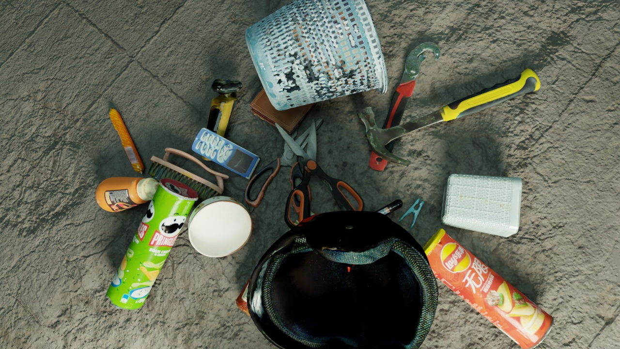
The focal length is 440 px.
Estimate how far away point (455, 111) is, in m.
0.784
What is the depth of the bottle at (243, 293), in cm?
78.3
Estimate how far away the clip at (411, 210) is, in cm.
79.0
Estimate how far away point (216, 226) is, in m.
0.773
